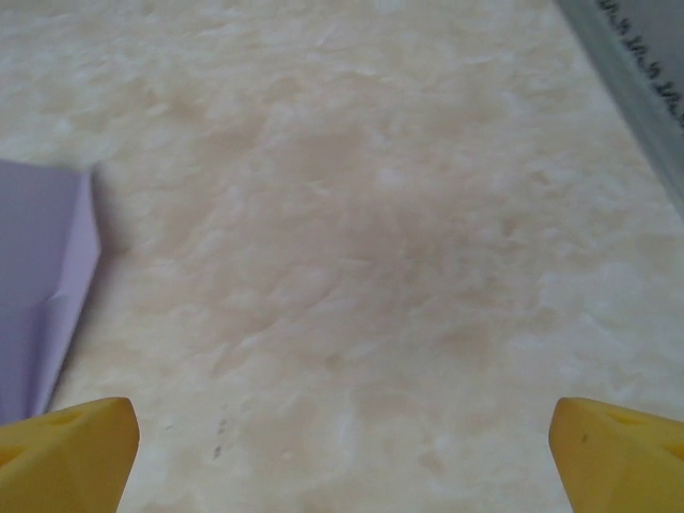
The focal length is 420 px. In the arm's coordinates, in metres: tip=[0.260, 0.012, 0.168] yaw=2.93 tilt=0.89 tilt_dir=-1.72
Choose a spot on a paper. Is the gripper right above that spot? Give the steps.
Paper: at (48, 229)
Going straight down, the gripper lands at: (364, 441)
Error right in the picture: about -0.228 m
Error up in the picture: about 0.145 m
Picture right, in the arm's axes = (cos(yaw), sin(yaw)) = (cos(2.93), sin(2.93)) = (-0.978, 0.210)
Picture up, in the arm's axes = (-sin(yaw), cos(yaw)) = (-0.210, -0.978)
Move = error right * picture right + error up * picture up = -0.228 * (-0.978, 0.210) + 0.145 * (-0.210, -0.978) = (0.193, -0.190) m
Target = tip + move = (0.260, 0.012) + (0.193, -0.190) = (0.453, -0.178) m
Length of the move = sqrt(0.193^2 + (-0.190)^2) = 0.271 m
Lined up (within 0.02 m)? 0.271 >= 0.02, so no
